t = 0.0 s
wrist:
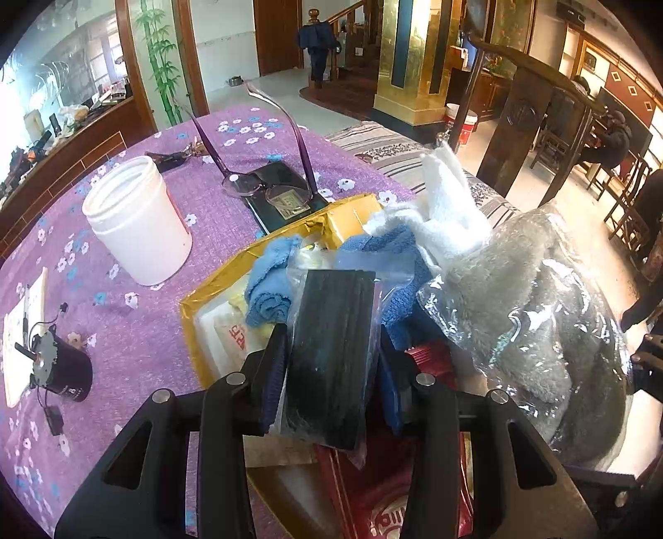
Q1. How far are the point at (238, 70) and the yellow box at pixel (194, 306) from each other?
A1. 187.7 in

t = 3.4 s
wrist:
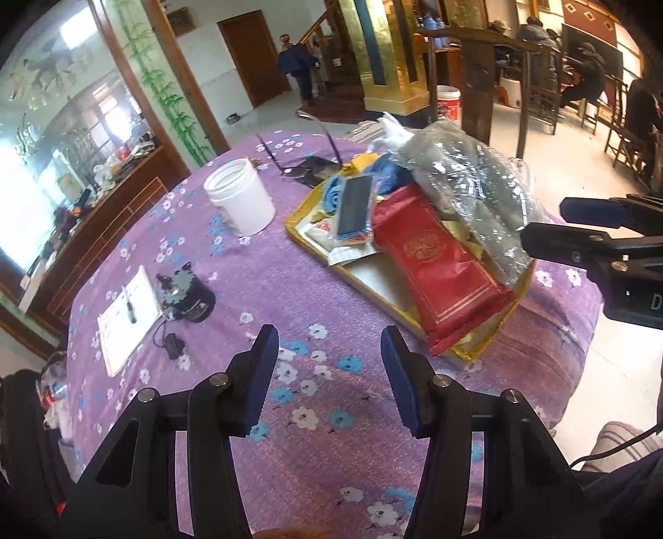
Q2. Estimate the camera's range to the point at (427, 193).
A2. 9.8 in

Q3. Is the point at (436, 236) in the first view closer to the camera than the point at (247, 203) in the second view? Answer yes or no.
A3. Yes

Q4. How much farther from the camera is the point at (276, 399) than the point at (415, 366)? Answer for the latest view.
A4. 6.0 in

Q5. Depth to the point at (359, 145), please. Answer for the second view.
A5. 19.3 in

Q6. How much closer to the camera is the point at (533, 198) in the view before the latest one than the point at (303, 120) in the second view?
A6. 49.3 in

